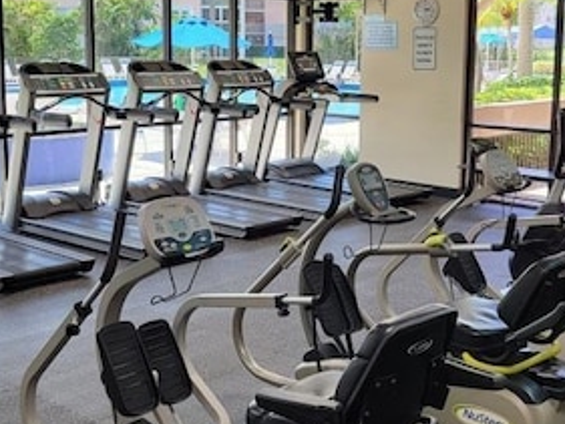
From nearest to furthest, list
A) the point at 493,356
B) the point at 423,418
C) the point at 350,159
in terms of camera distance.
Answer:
the point at 423,418, the point at 493,356, the point at 350,159

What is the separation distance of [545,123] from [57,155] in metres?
5.35

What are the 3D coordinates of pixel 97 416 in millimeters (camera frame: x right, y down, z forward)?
(-836, 924, 3979)

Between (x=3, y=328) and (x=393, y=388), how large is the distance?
3.37 meters

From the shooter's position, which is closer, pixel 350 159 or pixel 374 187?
pixel 374 187

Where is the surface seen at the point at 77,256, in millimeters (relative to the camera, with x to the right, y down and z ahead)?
(-1519, 322, 6449)

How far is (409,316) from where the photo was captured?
2431 millimetres

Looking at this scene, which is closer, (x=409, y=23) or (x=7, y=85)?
(x=7, y=85)

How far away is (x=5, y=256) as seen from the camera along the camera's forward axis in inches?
248

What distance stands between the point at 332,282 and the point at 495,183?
1136mm

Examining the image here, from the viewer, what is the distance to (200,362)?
4.65 meters

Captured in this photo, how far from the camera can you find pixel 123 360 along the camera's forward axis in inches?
125

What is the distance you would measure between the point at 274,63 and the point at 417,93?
212 cm

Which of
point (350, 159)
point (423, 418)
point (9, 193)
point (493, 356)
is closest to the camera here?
point (423, 418)

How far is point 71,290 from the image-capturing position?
19.6ft

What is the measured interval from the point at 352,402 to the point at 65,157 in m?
7.94

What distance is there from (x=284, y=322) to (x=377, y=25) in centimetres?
526

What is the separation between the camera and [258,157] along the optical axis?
9491 mm

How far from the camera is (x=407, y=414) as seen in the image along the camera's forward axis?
2.60 m

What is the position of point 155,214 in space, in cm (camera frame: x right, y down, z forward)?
(-43, 0, 293)

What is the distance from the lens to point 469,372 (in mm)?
3535

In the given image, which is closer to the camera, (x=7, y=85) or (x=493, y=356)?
(x=493, y=356)

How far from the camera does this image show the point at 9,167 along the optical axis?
7.26 m
